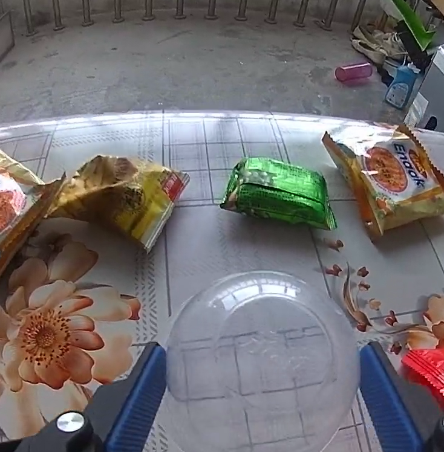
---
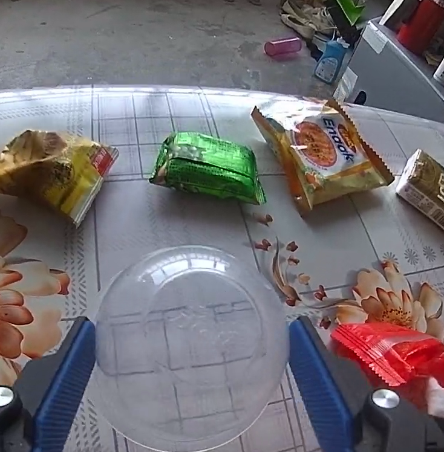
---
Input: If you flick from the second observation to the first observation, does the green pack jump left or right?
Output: right
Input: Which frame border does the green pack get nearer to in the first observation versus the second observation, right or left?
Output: right
